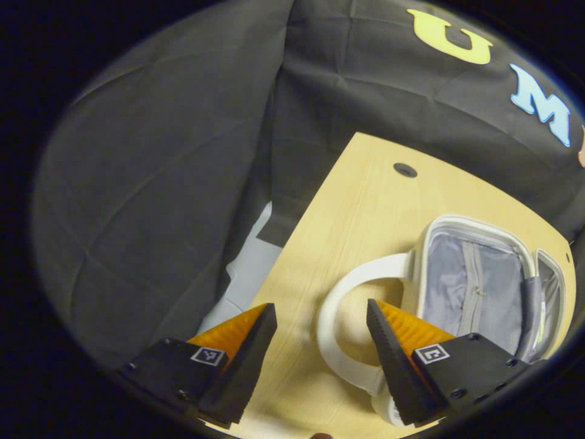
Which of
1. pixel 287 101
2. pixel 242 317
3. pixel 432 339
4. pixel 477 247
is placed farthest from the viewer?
pixel 287 101

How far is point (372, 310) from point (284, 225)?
96.9 centimetres

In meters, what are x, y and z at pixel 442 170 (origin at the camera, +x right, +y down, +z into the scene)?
(0.393, -0.154, 0.386)

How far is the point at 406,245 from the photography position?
234mm

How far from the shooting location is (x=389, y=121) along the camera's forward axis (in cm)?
56.9

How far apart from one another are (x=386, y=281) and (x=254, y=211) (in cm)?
84.8

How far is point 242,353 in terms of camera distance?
71 mm

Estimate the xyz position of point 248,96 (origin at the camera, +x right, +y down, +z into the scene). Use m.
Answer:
(-0.183, -0.514, 0.570)

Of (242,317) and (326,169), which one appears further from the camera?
(326,169)

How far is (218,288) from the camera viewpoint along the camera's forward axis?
0.794m

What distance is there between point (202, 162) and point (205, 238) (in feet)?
1.006

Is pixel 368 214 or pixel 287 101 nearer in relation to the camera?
pixel 368 214

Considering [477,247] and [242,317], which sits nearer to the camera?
[242,317]

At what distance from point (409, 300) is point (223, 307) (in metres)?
0.819

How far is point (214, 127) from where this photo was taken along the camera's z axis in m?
0.517

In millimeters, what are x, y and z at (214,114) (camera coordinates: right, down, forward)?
(-260, -369, 487)

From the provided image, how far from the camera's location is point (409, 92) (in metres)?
0.451

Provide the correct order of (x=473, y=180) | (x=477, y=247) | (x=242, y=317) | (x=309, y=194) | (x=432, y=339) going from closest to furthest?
(x=432, y=339) < (x=242, y=317) < (x=477, y=247) < (x=473, y=180) < (x=309, y=194)

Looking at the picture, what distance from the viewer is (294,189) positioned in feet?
3.328

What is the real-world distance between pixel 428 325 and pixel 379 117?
2.489ft

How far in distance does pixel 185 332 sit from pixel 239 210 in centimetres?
68.4

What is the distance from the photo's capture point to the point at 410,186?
1.076 feet

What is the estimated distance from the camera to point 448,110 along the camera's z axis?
1.338ft
